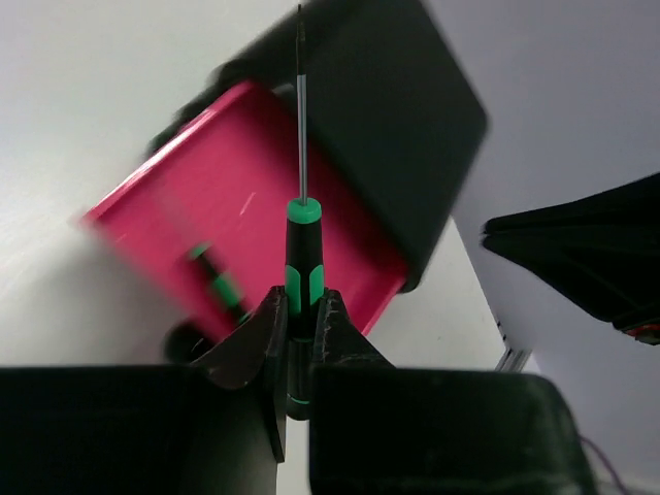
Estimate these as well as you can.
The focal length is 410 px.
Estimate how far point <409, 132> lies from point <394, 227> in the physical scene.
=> 2.9 inches
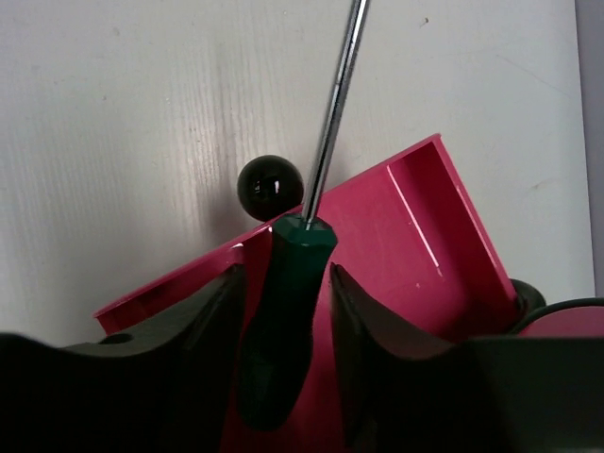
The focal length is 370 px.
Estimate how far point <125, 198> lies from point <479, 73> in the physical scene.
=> 11.4 inches
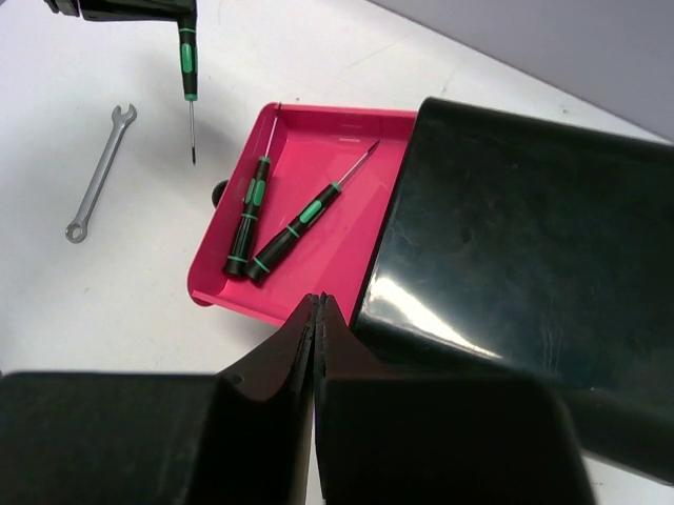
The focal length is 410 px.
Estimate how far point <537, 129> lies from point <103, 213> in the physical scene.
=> 18.4 inches
